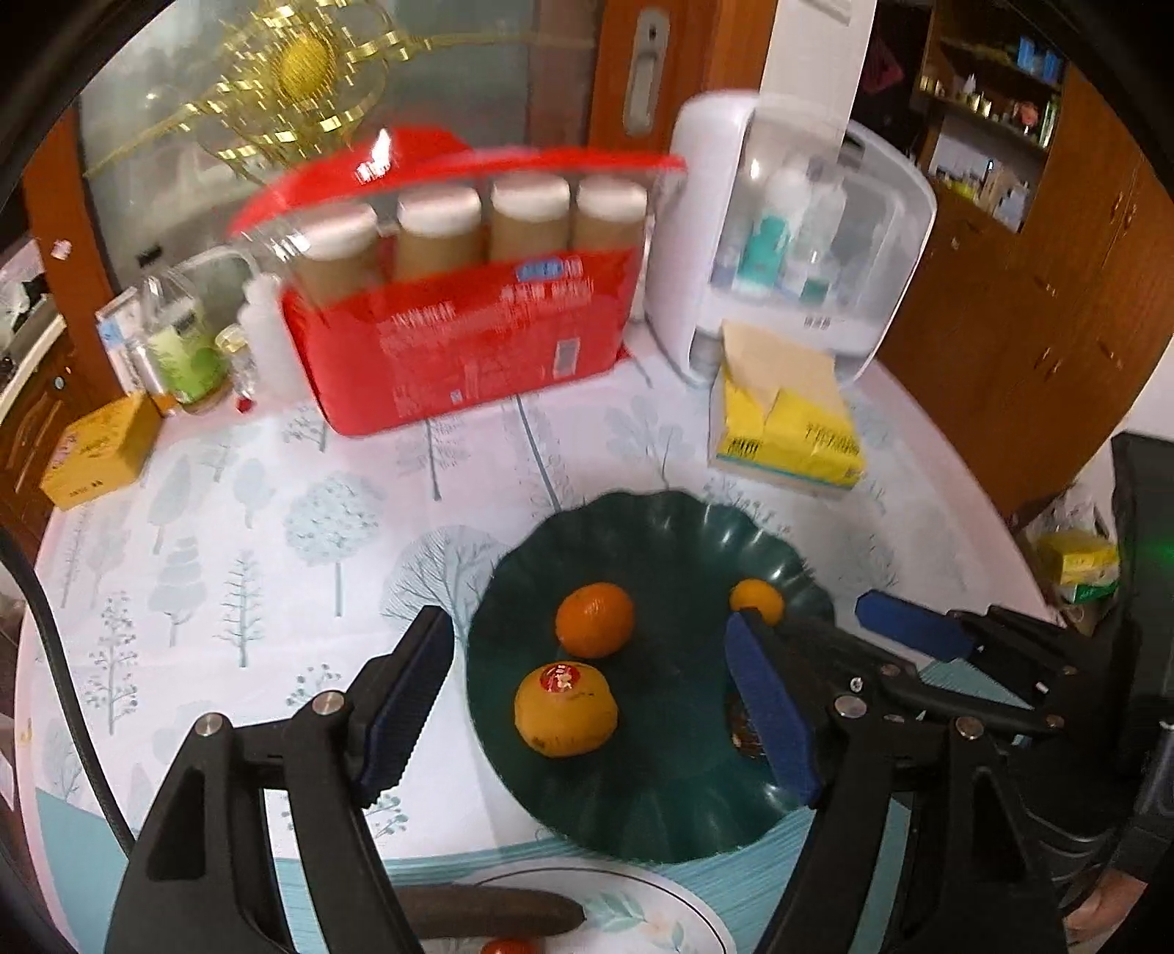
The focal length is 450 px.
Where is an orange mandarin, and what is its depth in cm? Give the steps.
Pixel: (595, 618)
Endpoints: (555, 621), (635, 621)
Size in pixels = 635 - 555 = 80 px
Actual size ~ 4.5 cm
Depth = focal length * actual size / size in pixels = 450 * 4.5 / 80 = 25.3 cm
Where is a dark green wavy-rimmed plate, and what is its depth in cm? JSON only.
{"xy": [646, 815], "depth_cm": 20.1}
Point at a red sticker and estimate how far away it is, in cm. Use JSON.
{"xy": [560, 678], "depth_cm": 20.8}
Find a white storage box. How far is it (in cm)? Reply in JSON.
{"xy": [800, 243], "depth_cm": 36.3}
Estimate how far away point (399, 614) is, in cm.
27.0
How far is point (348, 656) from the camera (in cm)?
24.7
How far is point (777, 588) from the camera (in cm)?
28.9
